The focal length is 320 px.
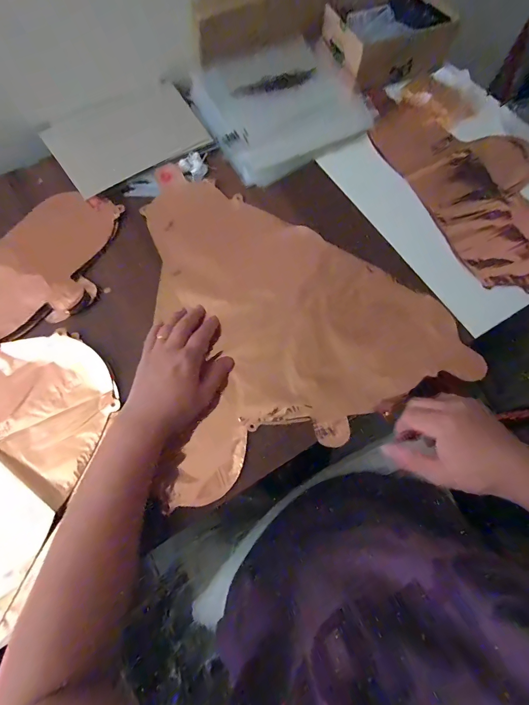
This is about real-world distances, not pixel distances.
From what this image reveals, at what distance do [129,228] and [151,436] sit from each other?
11.81 inches

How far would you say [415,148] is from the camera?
55.9cm

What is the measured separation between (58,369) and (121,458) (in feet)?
0.504

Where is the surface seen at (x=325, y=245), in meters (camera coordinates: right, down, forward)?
(0.084, -0.148, 0.446)

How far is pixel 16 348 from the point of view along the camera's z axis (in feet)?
1.269

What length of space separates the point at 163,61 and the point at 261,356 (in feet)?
1.803

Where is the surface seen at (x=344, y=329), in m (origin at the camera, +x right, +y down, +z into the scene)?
(0.101, -0.028, 0.407)

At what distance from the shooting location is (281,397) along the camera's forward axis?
1.218 feet

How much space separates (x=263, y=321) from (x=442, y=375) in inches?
8.84

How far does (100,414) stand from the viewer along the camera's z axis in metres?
0.360

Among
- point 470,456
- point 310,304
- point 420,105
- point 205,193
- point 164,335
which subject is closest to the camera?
point 470,456

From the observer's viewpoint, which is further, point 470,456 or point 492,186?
point 492,186

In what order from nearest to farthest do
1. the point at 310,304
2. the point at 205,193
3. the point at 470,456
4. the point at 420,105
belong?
the point at 470,456 → the point at 310,304 → the point at 205,193 → the point at 420,105

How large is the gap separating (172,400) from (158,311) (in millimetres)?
137

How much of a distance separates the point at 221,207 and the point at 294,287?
163mm

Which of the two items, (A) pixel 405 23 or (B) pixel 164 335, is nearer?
(B) pixel 164 335

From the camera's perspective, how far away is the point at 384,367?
1.258 ft

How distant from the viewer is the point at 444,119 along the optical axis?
52.2 cm

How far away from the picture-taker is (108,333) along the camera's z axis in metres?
0.395

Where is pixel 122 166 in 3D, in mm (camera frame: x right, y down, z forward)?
(-257, -336, 583)

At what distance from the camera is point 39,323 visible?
1.302 ft

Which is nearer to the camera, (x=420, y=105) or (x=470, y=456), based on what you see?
(x=470, y=456)

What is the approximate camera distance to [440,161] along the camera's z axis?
54.4 cm
